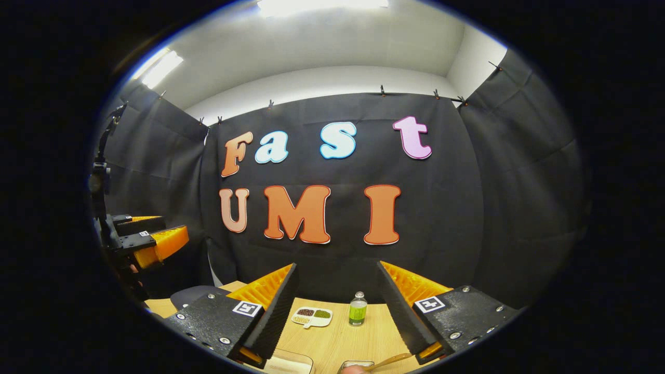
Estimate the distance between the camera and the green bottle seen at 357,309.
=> 0.423 m
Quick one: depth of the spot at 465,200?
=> 0.630 m
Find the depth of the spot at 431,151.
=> 0.716 m
